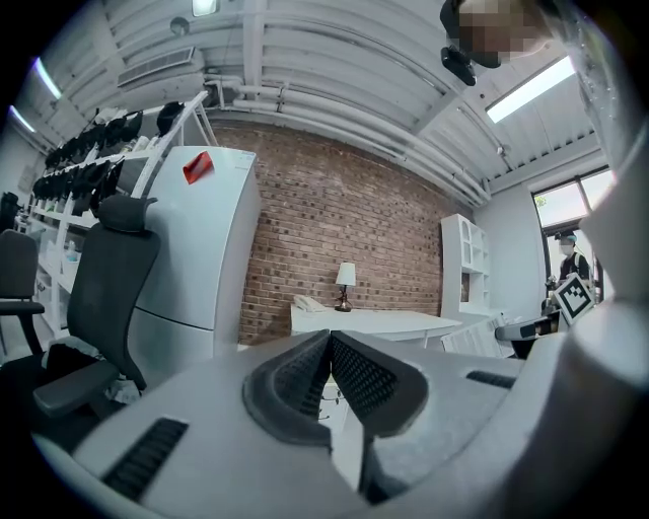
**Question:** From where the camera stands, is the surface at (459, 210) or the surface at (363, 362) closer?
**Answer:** Measured from the camera, the closer of the surface at (459, 210) and the surface at (363, 362) is the surface at (363, 362).

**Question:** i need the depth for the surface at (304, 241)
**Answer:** The depth at the surface at (304, 241) is 1.25 meters.

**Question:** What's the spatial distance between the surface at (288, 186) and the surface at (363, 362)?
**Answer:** The Euclidean distance from the surface at (288, 186) to the surface at (363, 362) measures 1.43 meters.

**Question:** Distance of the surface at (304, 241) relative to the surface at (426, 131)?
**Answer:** From the surface at (426, 131) to the surface at (304, 241) it is 1.86 meters.

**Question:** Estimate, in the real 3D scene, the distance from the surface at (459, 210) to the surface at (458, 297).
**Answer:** A string stretched from the surface at (459, 210) to the surface at (458, 297) would measure 1.58 meters.

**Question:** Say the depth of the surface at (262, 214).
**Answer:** The surface at (262, 214) appears at a camera distance of 1.18 meters.

